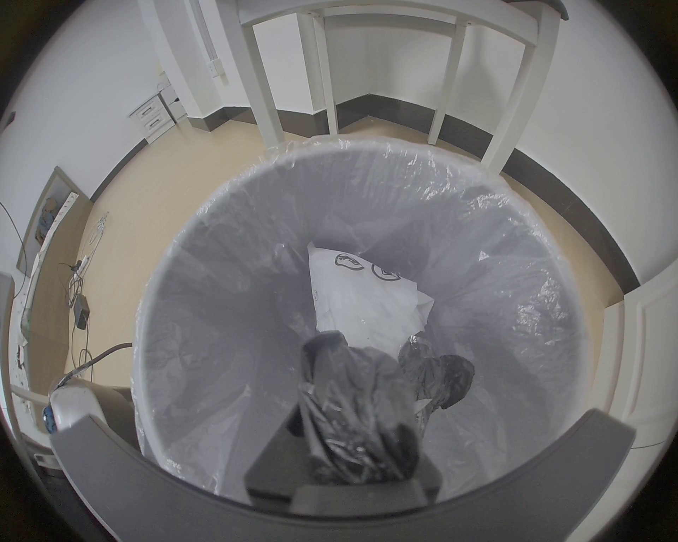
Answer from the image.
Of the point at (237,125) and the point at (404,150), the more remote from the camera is the point at (237,125).
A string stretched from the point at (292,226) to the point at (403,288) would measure 0.093 m.
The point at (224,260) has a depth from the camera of 0.111 m.
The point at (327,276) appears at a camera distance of 0.122 m.
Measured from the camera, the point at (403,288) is 0.125 m away.
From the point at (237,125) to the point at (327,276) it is 1.100 m.
